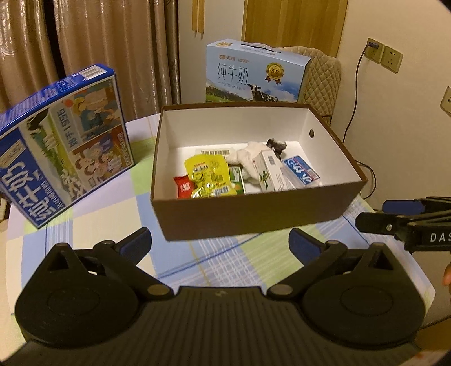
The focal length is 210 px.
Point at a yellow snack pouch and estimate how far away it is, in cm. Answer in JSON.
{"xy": [209, 171], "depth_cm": 38.4}
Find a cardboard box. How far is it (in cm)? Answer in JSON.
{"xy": [188, 127], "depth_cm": 45.8}
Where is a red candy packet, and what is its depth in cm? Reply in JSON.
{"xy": [185, 186], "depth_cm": 38.5}
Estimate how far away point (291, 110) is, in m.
0.455
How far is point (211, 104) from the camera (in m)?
0.425
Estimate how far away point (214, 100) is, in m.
0.612
